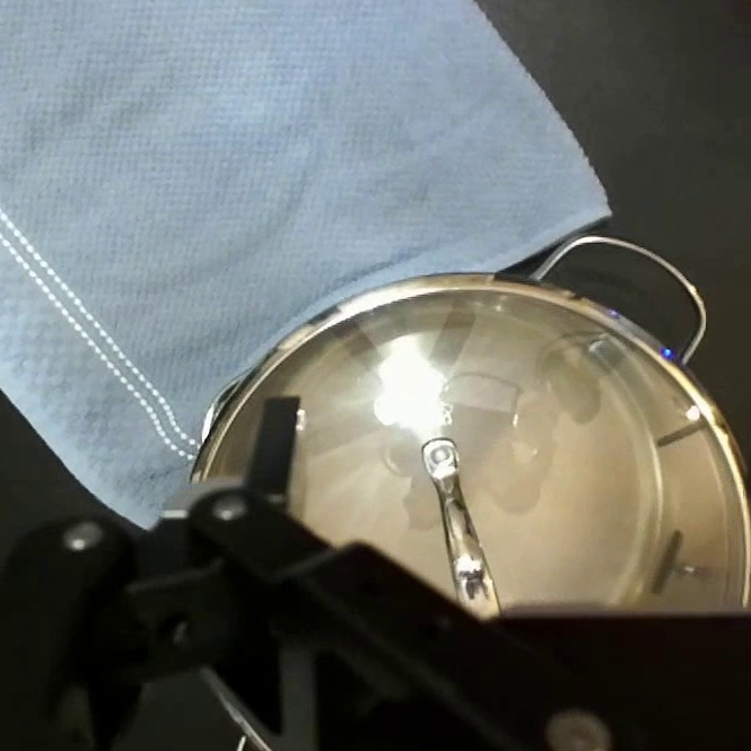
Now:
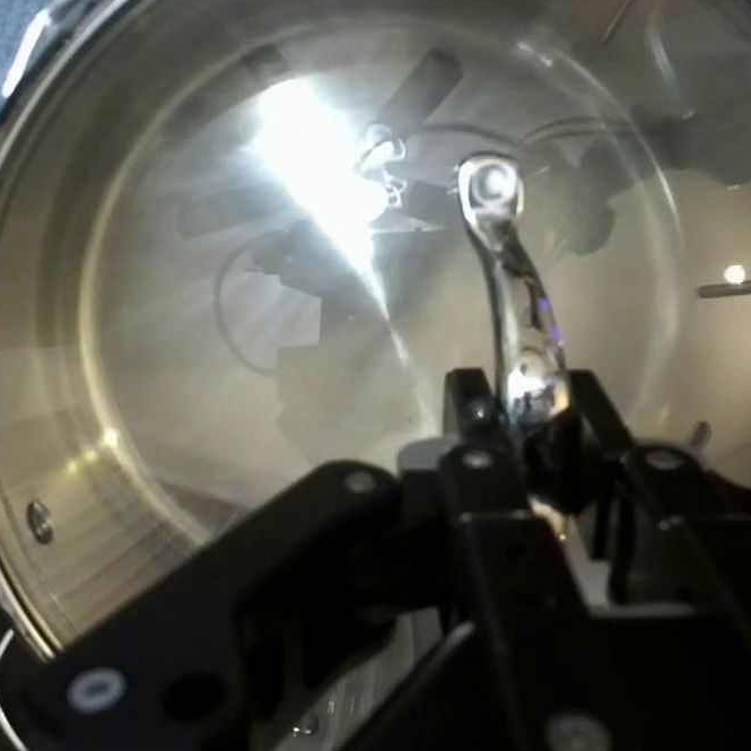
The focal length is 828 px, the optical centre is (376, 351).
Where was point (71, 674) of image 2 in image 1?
on the gripper
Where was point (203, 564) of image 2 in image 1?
on the gripper
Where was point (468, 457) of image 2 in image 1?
on the gripper
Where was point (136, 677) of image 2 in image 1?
on the gripper
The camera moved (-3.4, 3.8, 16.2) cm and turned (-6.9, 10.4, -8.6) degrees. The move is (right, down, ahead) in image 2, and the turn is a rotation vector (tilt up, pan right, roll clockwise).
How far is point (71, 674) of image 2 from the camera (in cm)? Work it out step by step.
In image 1: it moves with the camera, so can't triangulate
Depth ≈ 8.4 cm
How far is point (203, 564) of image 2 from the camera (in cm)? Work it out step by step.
In image 1: it moves with the camera, so can't triangulate
Depth ≈ 10.2 cm
